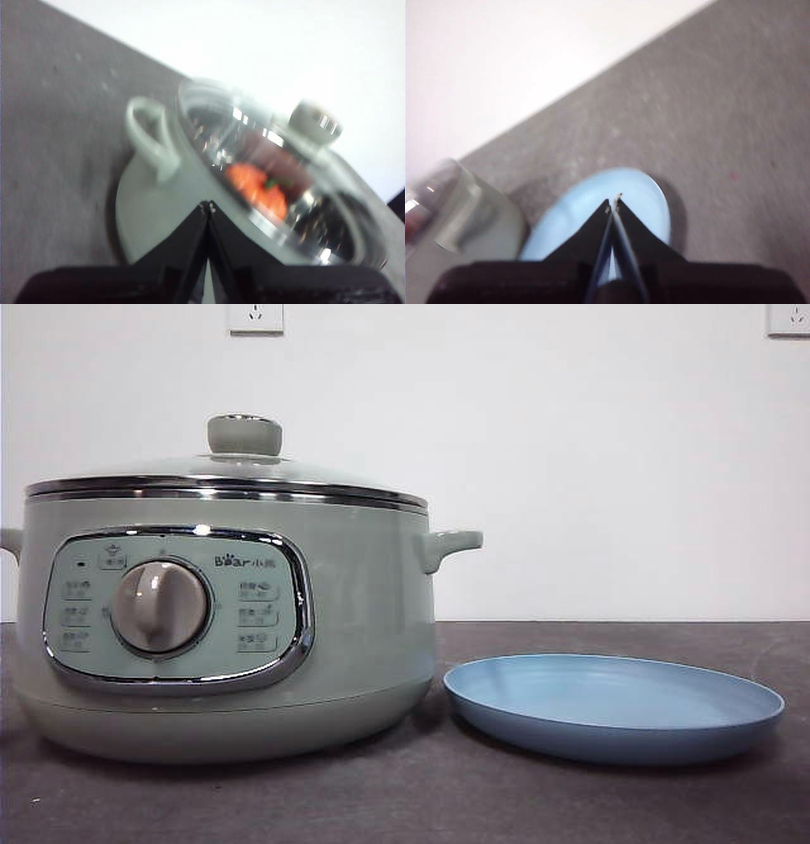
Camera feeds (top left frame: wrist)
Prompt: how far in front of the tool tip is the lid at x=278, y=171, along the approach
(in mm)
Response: Still 195 mm.

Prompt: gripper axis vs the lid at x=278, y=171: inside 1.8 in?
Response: nope

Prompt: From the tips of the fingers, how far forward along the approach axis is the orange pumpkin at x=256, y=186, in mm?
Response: About 155 mm.

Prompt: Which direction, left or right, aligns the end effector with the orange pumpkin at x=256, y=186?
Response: Right, no doubt.

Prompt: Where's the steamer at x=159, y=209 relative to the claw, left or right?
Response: Left.

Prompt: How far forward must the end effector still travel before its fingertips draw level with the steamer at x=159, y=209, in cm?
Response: 7.8 cm in the pointing direction.

